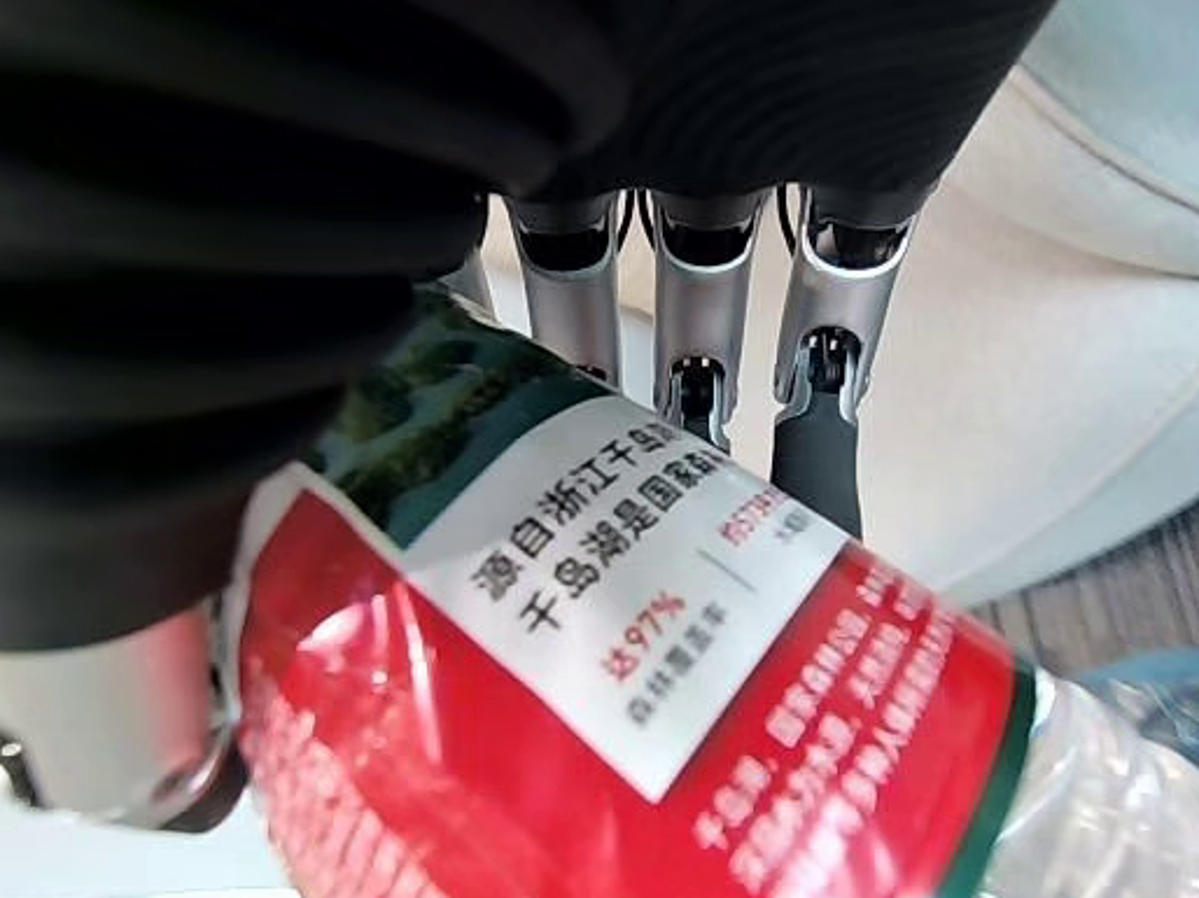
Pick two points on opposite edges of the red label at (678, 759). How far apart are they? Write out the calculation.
Actual size: about 7.3 cm
Edge pixels: (244, 718), (982, 788)
Size in pixels = sqrt((982 - 244)^2 + (788 - 718)^2) = 741 px
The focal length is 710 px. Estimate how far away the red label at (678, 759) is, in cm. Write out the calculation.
Distance from the camera = focal length * actual size / size in pixels = 710 * 7.3 / 741 = 7.0 cm
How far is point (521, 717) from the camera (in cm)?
6.5
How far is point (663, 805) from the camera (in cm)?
6.3
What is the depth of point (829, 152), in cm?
8.0
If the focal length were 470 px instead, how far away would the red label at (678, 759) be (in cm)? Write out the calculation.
Distance from the camera = focal length * actual size / size in pixels = 470 * 7.3 / 741 = 4.6 cm
